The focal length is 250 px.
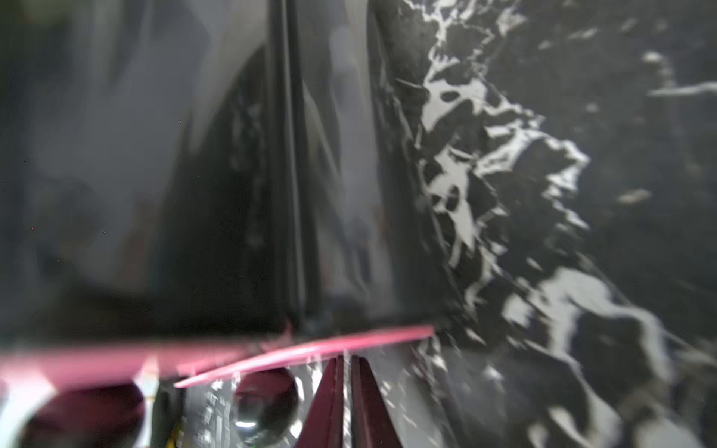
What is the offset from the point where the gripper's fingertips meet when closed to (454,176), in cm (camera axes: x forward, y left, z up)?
(0.4, -4.1, 6.9)

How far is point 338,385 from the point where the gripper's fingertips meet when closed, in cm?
2.2

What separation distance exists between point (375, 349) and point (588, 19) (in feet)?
0.424

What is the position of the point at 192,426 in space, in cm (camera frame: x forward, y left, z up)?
(29.3, 18.2, -21.8)

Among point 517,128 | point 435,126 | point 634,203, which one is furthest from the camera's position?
point 435,126

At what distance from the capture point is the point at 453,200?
97 millimetres

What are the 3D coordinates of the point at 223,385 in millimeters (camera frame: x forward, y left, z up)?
(240, 119, -142)

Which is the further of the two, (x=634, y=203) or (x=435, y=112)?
(x=435, y=112)

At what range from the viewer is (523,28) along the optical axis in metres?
0.089

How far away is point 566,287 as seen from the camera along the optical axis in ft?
0.222

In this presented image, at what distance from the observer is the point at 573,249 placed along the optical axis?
0.068 meters

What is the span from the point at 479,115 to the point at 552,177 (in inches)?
1.38

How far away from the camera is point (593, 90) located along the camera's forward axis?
0.071 meters

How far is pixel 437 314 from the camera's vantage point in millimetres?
93

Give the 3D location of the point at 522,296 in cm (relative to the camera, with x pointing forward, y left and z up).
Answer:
(7.5, -5.2, -1.9)

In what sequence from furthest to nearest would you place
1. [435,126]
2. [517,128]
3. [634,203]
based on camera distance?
[435,126]
[517,128]
[634,203]

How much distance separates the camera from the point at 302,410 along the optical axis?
138 millimetres

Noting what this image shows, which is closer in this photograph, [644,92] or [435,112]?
[644,92]

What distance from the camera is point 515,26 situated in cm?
9.1

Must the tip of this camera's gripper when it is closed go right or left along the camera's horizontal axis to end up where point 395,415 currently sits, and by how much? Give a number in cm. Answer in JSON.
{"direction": "right", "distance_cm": 1.8}

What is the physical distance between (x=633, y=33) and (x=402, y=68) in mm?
85

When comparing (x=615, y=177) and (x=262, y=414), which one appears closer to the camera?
(x=615, y=177)

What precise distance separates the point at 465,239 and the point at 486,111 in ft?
0.150

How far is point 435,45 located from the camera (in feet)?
0.386

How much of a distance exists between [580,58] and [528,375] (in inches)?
3.47

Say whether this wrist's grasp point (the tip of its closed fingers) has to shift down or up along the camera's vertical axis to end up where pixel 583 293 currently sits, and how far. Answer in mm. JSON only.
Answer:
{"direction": "up", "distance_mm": 35}

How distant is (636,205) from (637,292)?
0.020m
